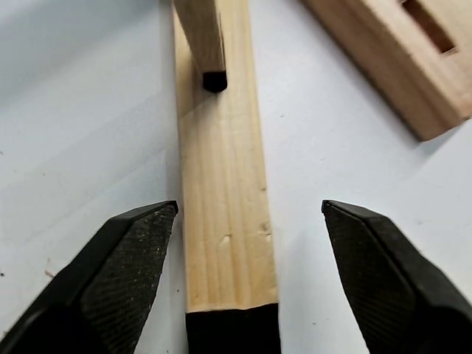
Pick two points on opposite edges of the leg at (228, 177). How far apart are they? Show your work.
Actual span ≈ 3.5 cm
Opposite edges: (182, 180), (264, 176)
Span in pixels = √((264 - 182)² + (180 - 176)²) = 82 px
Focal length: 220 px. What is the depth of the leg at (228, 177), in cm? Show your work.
Depth = focal length × actual span / span in pixels = 220 × 3.5 / 82 = 9.4 cm
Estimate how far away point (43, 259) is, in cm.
9.9
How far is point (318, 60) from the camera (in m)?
0.135
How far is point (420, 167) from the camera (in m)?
0.130
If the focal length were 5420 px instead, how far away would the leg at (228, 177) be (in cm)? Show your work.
Depth = focal length × actual span / span in pixels = 5420 × 3.5 / 82 = 231.3 cm
